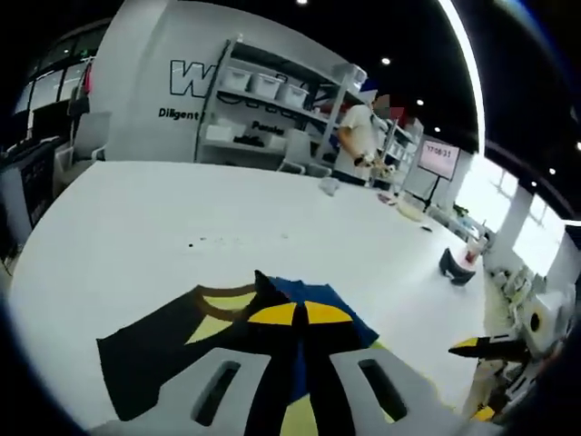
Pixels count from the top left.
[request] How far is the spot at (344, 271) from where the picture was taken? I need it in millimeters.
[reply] ~374 millimeters
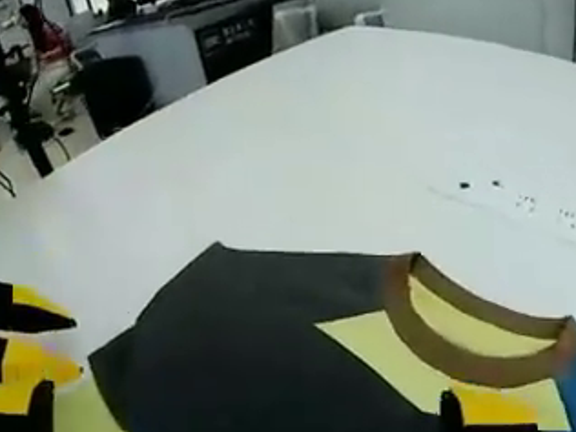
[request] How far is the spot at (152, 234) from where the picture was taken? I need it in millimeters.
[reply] ~332 millimeters
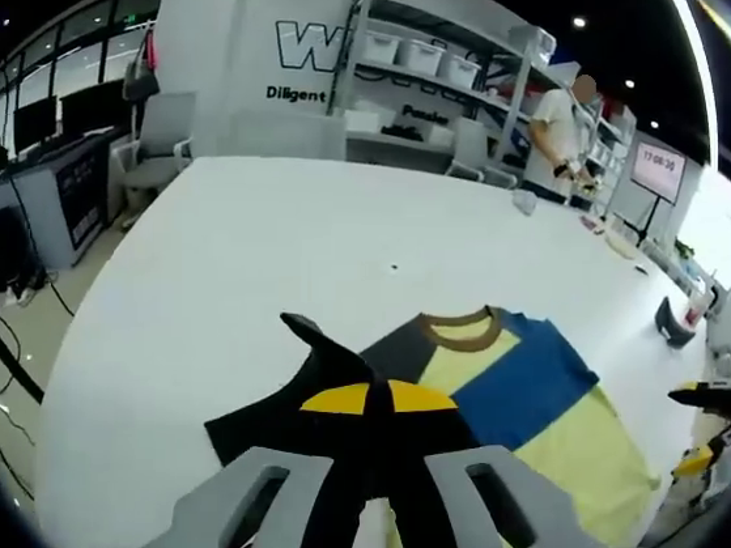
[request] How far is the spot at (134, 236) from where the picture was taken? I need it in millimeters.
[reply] ~336 millimeters
